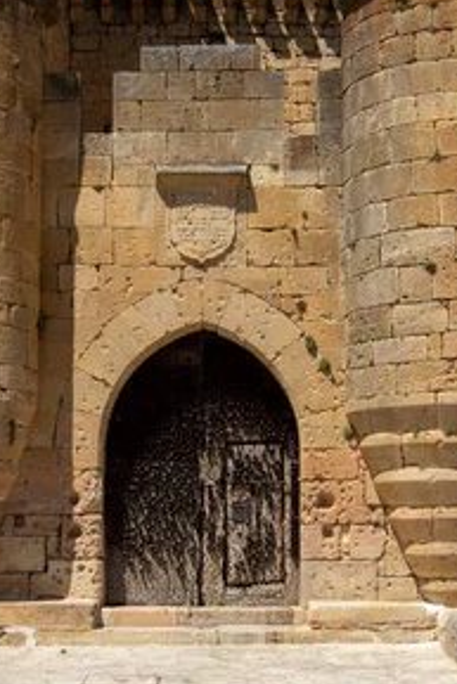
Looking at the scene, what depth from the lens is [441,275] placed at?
9507 millimetres

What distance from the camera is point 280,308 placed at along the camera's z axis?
10.3 metres

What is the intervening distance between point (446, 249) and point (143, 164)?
8.29ft

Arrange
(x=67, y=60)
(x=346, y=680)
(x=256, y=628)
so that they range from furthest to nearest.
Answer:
(x=67, y=60) > (x=256, y=628) > (x=346, y=680)

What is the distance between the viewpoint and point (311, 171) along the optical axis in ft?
34.4

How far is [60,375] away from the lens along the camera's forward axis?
33.7 ft

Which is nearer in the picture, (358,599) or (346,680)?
(346,680)

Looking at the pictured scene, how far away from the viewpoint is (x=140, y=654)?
30.1 ft

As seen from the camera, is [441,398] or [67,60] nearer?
[441,398]

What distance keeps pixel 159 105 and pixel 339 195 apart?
1578mm

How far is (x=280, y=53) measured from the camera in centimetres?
1802

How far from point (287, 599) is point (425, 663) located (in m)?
2.11

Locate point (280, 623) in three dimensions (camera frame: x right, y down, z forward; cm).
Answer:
(41, 220, 1025)

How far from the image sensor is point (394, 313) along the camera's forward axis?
9.62 meters

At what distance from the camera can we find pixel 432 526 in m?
9.56

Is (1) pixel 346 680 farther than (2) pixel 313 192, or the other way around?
(2) pixel 313 192

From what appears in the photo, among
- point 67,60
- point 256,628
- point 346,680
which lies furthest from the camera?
point 67,60

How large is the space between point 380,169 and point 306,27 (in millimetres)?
8748

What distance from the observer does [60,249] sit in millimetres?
10441

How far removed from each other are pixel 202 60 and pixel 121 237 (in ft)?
5.03

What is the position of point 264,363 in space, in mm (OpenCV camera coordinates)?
(276, 168, 10362)

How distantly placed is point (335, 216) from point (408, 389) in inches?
65.3

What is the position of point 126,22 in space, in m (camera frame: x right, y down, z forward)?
(-1.37, -4.26, 18.18)
